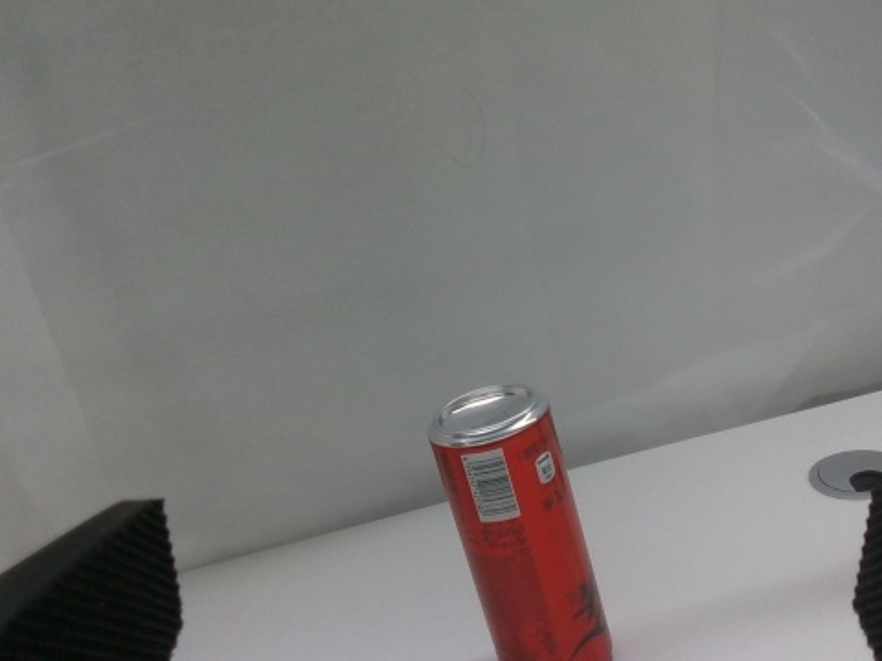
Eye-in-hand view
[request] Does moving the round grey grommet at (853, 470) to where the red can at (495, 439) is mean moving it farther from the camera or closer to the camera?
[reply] closer
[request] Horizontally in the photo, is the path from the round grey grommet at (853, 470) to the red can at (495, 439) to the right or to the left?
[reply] left
